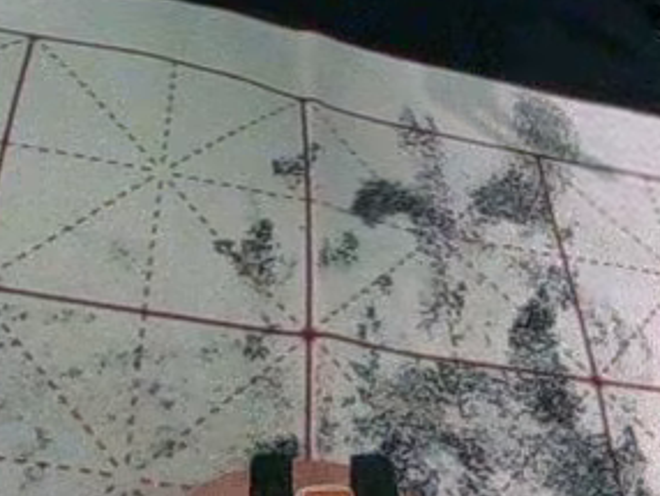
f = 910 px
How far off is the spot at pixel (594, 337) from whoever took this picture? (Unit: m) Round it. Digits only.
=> 0.32
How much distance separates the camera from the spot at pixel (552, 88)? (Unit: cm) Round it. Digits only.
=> 39
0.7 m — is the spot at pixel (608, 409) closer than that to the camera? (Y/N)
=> Y
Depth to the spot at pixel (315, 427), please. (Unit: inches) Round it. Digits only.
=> 10
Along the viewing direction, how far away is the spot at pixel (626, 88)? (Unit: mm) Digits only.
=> 410
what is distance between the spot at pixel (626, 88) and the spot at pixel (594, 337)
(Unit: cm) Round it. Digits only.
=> 15
